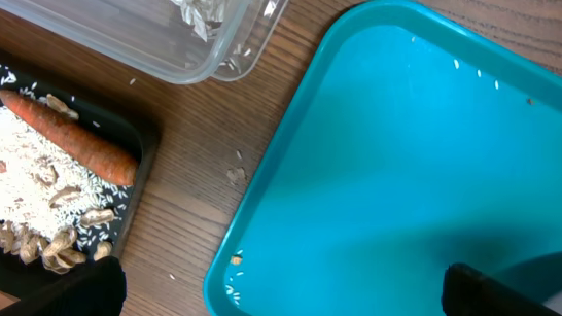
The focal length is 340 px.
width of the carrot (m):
0.021
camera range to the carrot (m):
0.251
